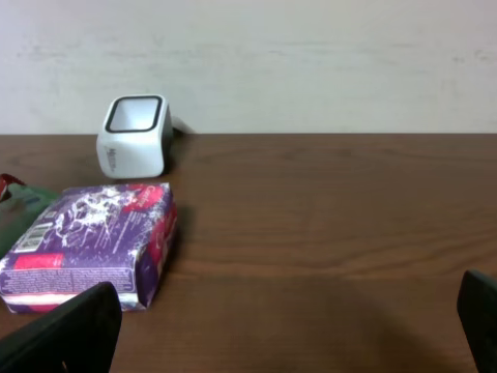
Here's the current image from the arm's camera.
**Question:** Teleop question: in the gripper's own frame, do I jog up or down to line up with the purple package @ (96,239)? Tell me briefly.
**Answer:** Move down.

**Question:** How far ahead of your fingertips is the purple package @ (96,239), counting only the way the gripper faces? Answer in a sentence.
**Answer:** The forward distance from the fingertips along the approach axis to the purple package @ (96,239) is 163 mm.

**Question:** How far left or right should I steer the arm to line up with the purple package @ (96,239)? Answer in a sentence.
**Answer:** Seen from the wrist camera, the purple package @ (96,239) is offset from the fingertips by 156 mm to the left.

